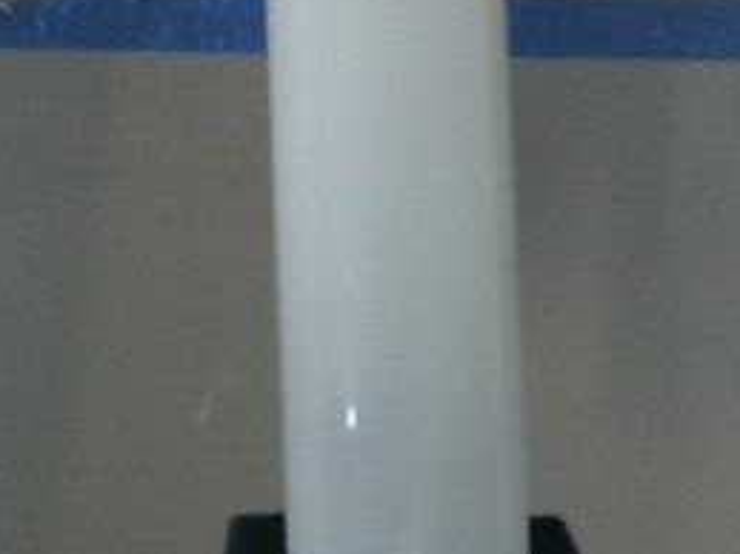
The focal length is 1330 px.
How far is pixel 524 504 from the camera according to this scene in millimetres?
134

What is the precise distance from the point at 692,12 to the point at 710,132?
0.019m

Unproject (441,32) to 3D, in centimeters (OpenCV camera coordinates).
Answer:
(0.7, -2.3, 12.3)

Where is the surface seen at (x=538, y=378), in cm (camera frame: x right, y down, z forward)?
(2.7, 1.6, 21.8)

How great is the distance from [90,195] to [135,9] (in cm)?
3.0

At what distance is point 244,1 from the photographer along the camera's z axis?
7.30 inches

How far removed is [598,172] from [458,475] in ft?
0.286

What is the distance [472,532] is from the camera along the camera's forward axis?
0.130m

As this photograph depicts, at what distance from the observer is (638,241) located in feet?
0.688

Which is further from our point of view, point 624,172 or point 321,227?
point 624,172

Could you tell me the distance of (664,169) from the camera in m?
0.205

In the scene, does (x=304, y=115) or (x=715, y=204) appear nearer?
(x=304, y=115)

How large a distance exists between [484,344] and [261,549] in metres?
0.042

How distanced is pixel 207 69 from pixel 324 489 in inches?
3.19

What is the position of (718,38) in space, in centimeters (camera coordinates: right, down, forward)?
(5.1, -3.5, 19.6)

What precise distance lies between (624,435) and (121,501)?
3.27 inches

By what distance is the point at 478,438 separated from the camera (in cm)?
12.8

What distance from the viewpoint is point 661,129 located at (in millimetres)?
202

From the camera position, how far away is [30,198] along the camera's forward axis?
0.640 feet

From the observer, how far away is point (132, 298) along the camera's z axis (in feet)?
0.670
